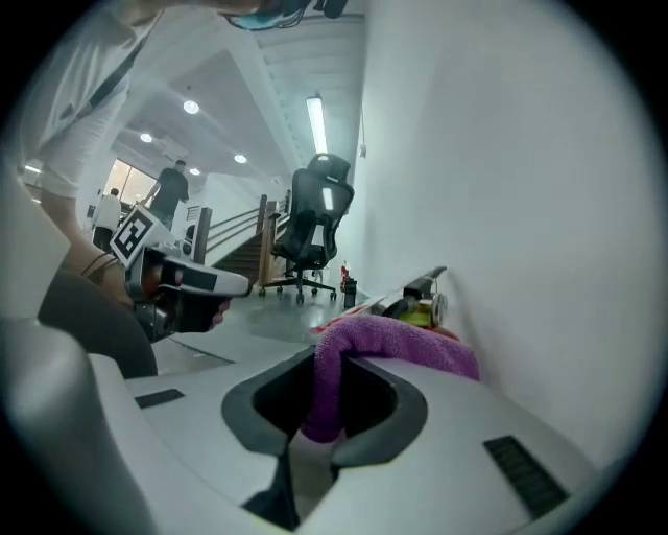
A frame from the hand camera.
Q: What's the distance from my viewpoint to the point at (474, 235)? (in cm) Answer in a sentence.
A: In camera coordinates, the point at (474, 235) has a depth of 16.5 centimetres.
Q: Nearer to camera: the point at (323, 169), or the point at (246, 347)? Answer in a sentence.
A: Between the point at (323, 169) and the point at (246, 347), the lens is nearest to the point at (246, 347).
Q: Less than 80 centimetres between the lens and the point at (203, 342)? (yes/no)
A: yes
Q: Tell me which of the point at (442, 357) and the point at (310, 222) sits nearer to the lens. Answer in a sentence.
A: The nearer to the camera, of the point at (442, 357) and the point at (310, 222), is the point at (442, 357).
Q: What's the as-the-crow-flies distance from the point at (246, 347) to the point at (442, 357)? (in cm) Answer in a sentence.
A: Measured point to point, the point at (246, 347) and the point at (442, 357) are 40.4 centimetres apart.
